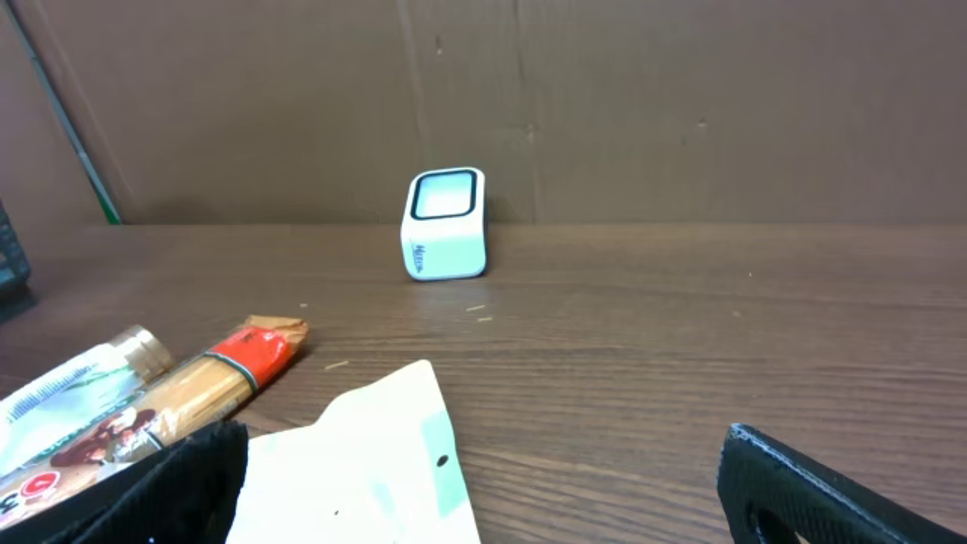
(1) Would the package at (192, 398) be in the half of this photo touching the neighbouring image if the neighbour went on the left?
1. yes
2. no
Solution: 1
(2) Would moving the gripper left in the camera's view bring it closer to the package?
1. no
2. yes
Solution: 2
(3) If the camera's near clipping plane were pushed steadily outward, which of the package or the white cube-shaped scanner would get clipped first?
1. the package
2. the white cube-shaped scanner
Solution: 1
